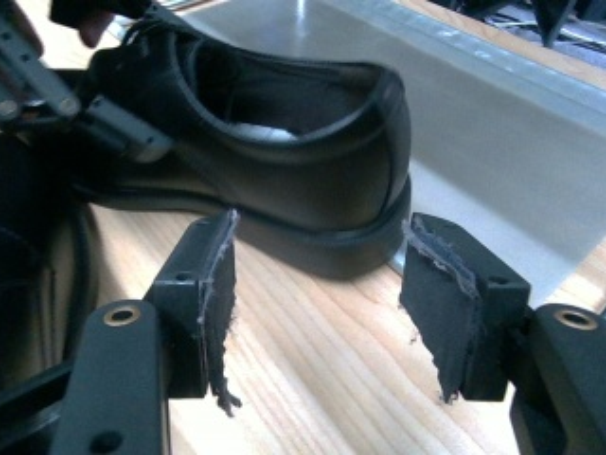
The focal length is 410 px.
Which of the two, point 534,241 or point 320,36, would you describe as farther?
point 320,36

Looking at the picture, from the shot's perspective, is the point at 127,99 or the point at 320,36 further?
the point at 320,36

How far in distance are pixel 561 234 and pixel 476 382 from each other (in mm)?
218

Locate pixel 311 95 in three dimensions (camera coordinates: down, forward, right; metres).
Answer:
(-0.064, 0.201, 0.004)

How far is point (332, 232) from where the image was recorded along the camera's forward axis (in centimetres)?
20.3

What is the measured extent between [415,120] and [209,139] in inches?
7.71

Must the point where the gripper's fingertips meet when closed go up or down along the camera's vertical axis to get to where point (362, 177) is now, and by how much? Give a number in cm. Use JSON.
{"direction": "up", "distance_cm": 2.8}

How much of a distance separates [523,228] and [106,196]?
256mm

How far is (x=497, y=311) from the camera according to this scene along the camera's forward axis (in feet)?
0.24

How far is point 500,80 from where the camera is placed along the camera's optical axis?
0.37m

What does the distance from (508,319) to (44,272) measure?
0.16 metres

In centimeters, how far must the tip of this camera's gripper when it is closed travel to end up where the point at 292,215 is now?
8.7

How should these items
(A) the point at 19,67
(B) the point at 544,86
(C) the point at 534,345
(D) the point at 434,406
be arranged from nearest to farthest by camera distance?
(C) the point at 534,345 → (A) the point at 19,67 → (D) the point at 434,406 → (B) the point at 544,86

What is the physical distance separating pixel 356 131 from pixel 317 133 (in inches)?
0.62

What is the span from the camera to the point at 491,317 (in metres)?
0.07

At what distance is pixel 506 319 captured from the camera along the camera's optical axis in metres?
0.07

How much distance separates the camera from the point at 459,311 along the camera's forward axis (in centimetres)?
8.0

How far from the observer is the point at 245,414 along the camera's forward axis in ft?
0.60

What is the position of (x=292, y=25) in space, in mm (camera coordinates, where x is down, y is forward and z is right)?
(-208, 423, -11)

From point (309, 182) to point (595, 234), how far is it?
0.628ft

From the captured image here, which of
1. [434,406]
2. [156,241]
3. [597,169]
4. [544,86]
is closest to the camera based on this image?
[434,406]

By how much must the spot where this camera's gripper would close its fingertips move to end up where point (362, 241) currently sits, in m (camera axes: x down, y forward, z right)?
(0.001, 0.092, 0.027)

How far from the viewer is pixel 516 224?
0.852ft

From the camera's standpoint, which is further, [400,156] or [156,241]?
[156,241]

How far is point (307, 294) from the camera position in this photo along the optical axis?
22.5cm

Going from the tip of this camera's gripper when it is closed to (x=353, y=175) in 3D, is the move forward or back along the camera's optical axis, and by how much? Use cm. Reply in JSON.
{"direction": "forward", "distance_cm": 6.6}

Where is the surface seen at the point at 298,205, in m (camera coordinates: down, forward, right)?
(-0.010, 0.194, -0.003)
